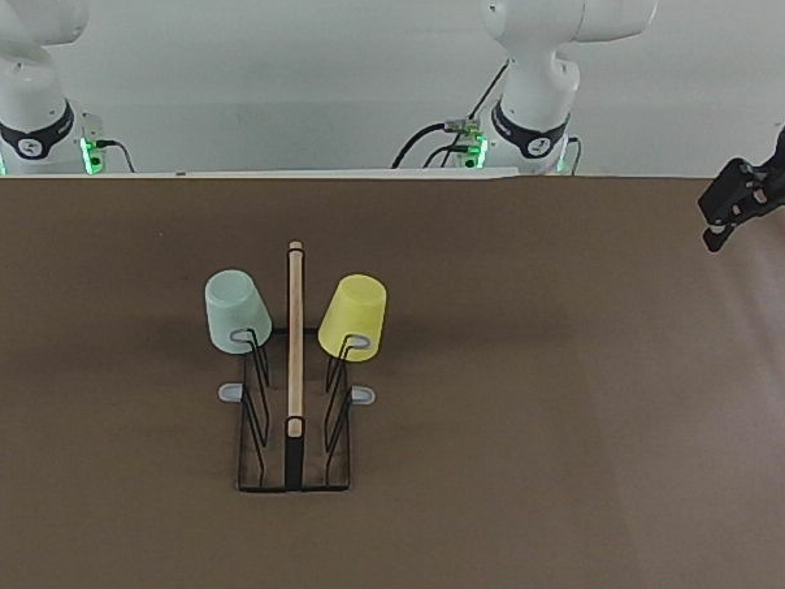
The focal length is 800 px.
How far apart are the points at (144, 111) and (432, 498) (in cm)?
130.6
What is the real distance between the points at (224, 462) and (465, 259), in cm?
47.0
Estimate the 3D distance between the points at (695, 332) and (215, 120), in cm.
123.2
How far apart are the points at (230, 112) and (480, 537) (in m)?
1.311
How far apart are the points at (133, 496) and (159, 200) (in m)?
0.482
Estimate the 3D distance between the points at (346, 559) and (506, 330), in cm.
39.5
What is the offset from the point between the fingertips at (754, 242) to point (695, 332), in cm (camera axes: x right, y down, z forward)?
10.4, 8.7, 31.5
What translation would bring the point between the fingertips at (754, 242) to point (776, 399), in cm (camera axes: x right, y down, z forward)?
17.8, 17.4, 25.6
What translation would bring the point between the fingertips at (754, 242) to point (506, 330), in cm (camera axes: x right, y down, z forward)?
-15.4, 8.5, 31.6
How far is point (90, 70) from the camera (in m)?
1.805
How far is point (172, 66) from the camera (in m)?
1.806
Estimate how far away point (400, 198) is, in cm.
123.3
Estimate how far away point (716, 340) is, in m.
1.081
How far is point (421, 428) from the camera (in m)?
0.996
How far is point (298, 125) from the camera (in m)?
1.953
